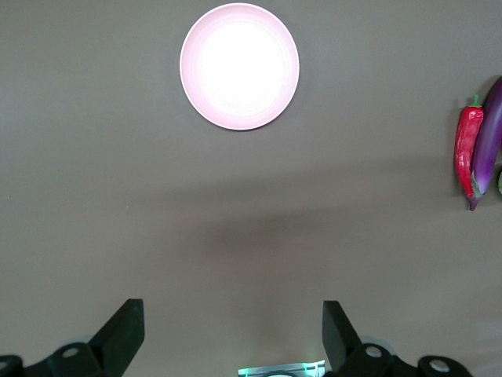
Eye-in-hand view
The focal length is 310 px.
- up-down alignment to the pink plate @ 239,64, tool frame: up: 246 millimeters
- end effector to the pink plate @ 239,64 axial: 372 millimeters
